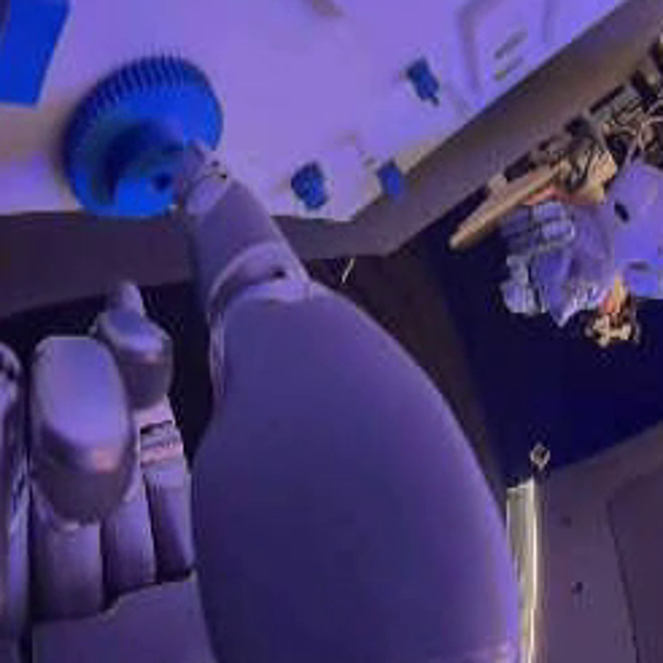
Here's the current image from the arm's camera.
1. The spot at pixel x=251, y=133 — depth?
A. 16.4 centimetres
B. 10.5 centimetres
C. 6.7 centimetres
A
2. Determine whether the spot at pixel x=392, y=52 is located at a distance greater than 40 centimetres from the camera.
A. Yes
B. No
B
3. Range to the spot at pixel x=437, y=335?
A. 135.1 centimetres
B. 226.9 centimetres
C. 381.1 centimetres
B
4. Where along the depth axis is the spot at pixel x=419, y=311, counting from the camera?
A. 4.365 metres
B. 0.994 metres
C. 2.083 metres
C
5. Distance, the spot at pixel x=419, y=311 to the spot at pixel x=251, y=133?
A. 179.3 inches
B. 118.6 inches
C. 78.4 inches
C
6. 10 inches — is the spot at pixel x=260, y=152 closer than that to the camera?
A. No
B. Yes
B
